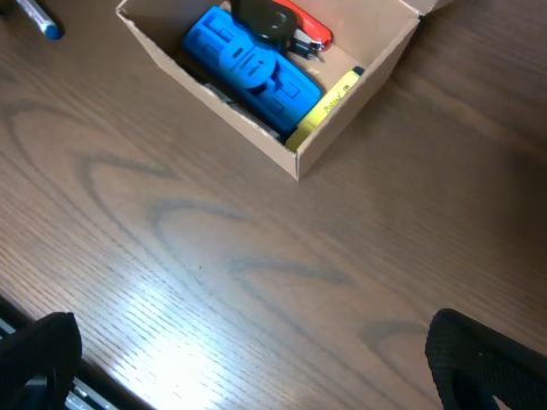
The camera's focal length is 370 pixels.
the container seen at column 373, row 30 offset from fingertips (cm; count right and up and forward as positive) = +10.4, +7.6, +27.7
